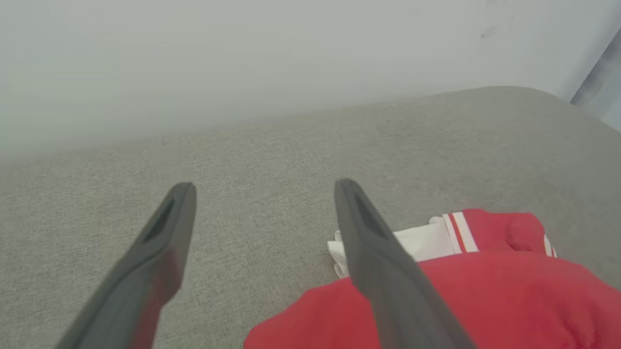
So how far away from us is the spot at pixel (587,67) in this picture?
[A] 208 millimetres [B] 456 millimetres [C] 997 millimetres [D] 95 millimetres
[C]
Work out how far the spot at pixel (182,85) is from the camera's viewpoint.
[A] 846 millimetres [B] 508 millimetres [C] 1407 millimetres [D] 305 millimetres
[B]
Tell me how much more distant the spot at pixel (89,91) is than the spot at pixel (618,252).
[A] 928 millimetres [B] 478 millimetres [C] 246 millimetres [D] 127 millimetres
[D]
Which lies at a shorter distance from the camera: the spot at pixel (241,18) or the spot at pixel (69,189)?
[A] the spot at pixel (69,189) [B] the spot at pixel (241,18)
[A]
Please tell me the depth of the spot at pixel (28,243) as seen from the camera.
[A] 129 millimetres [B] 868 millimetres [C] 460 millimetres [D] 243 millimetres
[D]
